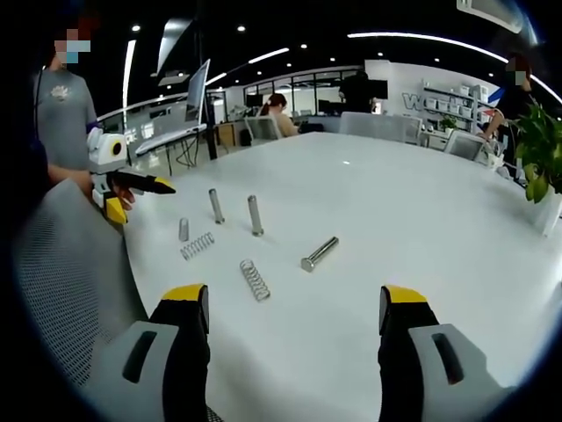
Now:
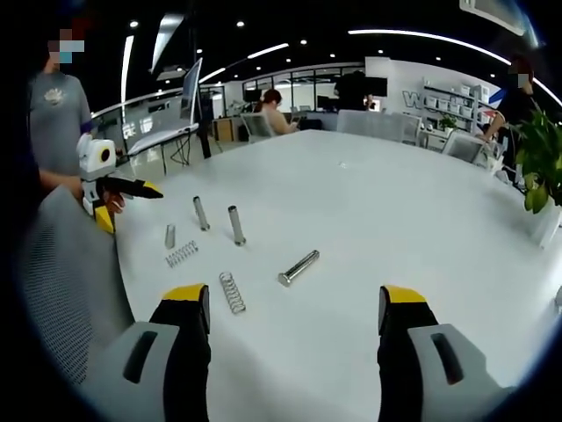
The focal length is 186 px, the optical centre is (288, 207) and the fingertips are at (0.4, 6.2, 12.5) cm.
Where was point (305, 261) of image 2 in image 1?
[326, 246]
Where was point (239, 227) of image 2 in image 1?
[257, 217]
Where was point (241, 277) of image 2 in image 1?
[262, 265]
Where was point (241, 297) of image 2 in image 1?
[265, 283]
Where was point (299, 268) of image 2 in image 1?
[322, 253]
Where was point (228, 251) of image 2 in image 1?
[246, 242]
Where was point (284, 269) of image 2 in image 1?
[307, 254]
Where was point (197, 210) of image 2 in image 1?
[212, 203]
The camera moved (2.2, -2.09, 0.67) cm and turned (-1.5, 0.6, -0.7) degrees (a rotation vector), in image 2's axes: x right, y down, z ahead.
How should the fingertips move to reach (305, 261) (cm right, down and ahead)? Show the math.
Match in image 1: (326, 246)
Lens distortion: small
Without the rotation = (326, 246) rotated by (1.5, -0.6, 0.7) degrees = (323, 241)
Parallax in y = 241 - 261 = -20 px
Pixels from centre = 241 - 207 = 34 px
Depth = (focal length * move down - pixels from centre * move ahead) / parallax = (186 * (-2.09) - 34 * 0.67) / (-20) = (-388.74 - 22.78) / (-20) = -411.52 / (-20) = 20.6 cm
Right of the camera ≈ 2.0 cm
Down from the camera ≈ 6.2 cm
From the fingertips = (right, down, depth) - fingertips = (2.0, 6.2, 20.6) - (0.4, 6.2, 12.5) = (1.6, 0.0, 8.1) cm
Would the fingertips close on that exact spot? no
